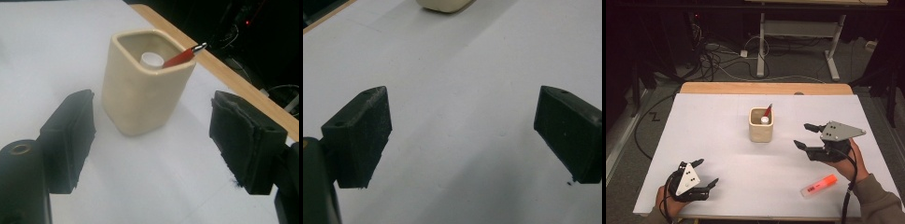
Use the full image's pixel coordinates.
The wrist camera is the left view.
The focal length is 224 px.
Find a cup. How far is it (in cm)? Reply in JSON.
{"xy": [142, 85], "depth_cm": 22.5}
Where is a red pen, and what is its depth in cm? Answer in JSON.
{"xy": [182, 56], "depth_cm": 24.8}
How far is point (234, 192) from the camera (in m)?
0.265
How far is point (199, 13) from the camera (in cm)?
139.3
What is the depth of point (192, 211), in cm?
23.8
